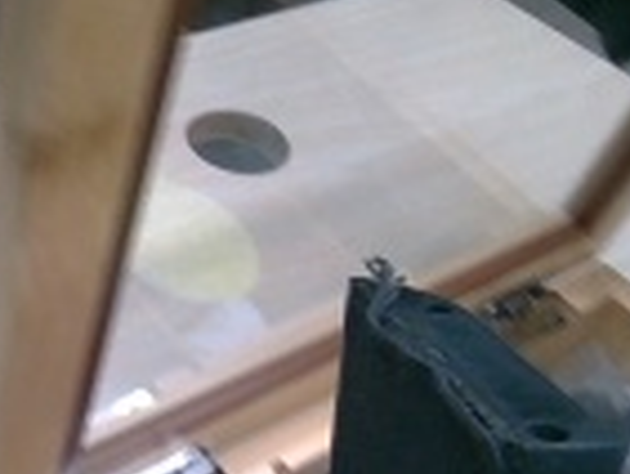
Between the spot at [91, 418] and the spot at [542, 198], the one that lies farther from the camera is the spot at [542, 198].
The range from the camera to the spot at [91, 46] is 0.119 meters.
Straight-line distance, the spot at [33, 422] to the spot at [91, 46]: 0.081 meters.
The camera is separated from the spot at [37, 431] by 0.175 meters.
